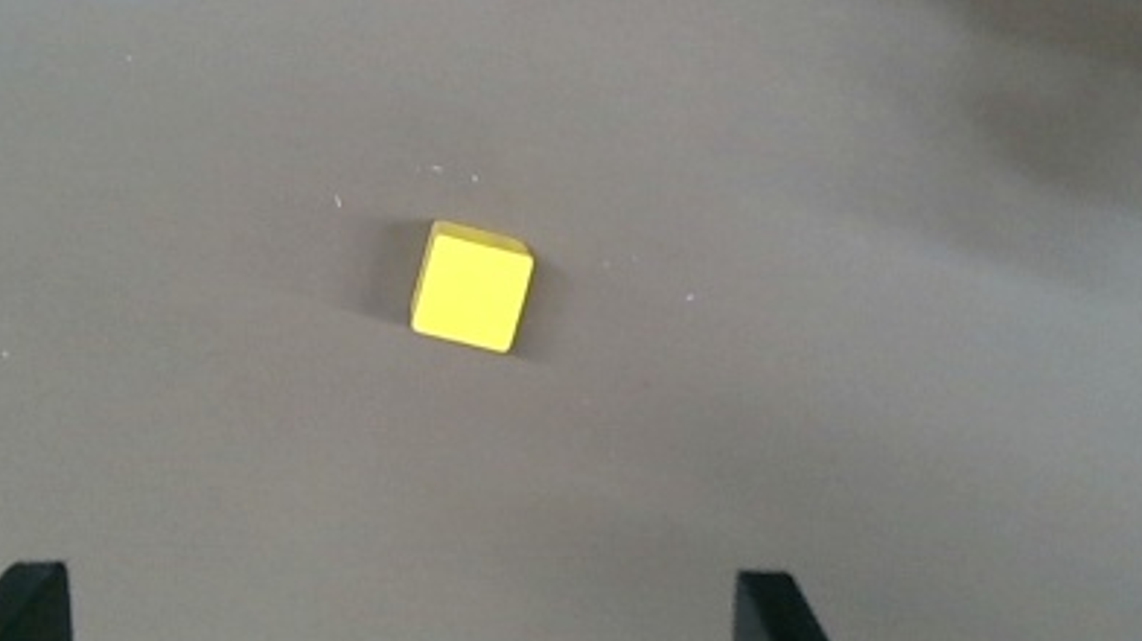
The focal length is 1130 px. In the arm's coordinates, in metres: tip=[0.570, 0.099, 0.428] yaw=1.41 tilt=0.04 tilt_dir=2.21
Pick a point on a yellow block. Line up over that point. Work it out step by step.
Yellow block: pixel (476, 272)
Going straight down, the gripper lands at: (436, 242)
Gap right in the picture ≈ 0.020 m
Gap up in the picture ≈ -0.014 m
Picture right, in the arm's axes = (cos(yaw), sin(yaw)) = (cos(1.41), sin(1.41)) = (0.160, 0.987)
Picture up, in the arm's axes = (-sin(yaw), cos(yaw)) = (-0.987, 0.160)
Move = gap right · picture right + gap up · picture up = 0.020 · (0.160, 0.987) + (-0.014) · (-0.987, 0.160) = (0.017, 0.018) m
Target = tip + move = (0.570, 0.099) + (0.017, 0.018) = (0.587, 0.117) m
Length of the move = √(0.017² + 0.018²) = 0.025 m
Lined up to begin with (within 0.02 m)? 0.025 ≥ 0.02, so no
